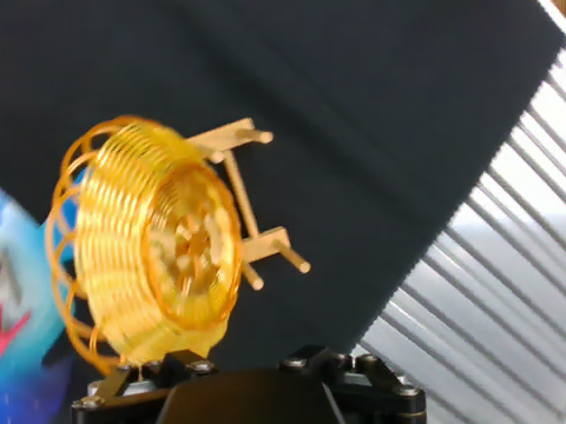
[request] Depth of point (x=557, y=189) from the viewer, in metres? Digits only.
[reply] 0.635
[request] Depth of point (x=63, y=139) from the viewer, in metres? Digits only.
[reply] 0.490
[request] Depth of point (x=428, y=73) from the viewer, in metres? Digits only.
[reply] 0.564
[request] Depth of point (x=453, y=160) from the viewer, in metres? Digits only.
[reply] 0.593
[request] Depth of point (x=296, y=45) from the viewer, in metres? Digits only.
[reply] 0.524
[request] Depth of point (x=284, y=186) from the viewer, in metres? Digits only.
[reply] 0.553
